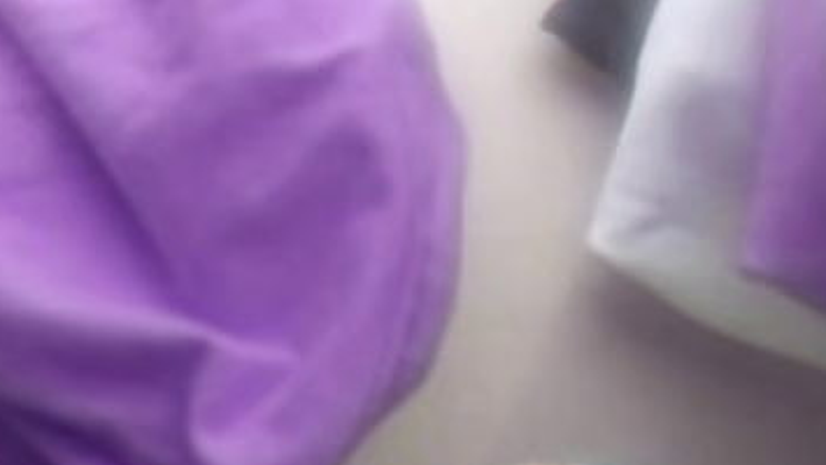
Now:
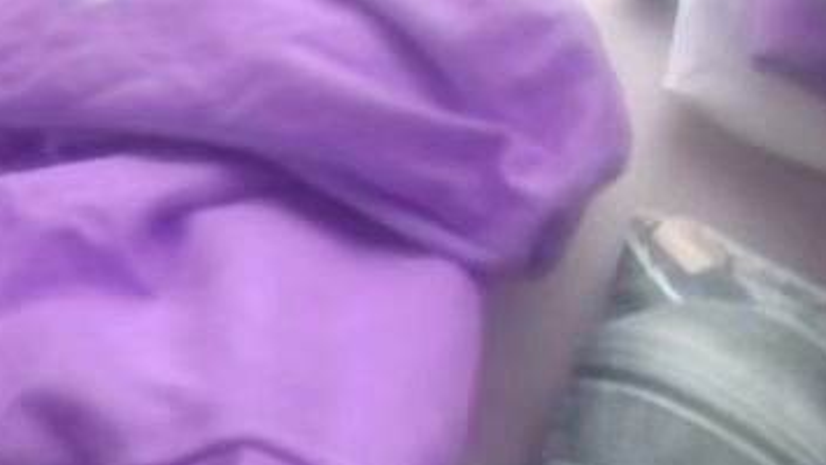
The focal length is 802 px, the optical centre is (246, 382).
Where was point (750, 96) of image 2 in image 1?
[728, 281]
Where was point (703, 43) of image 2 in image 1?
[666, 176]
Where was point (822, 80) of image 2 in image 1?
out of view
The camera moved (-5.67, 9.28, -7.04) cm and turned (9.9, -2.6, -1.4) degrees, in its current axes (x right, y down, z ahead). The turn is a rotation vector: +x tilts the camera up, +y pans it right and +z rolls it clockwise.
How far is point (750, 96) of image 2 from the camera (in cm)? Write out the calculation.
In image 1: (728, 281)
Lens distortion: too large to triangulate
Depth: about 19.8 cm
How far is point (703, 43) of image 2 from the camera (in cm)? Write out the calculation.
In image 1: (666, 176)
Lens distortion: too large to triangulate
Depth: about 20.3 cm
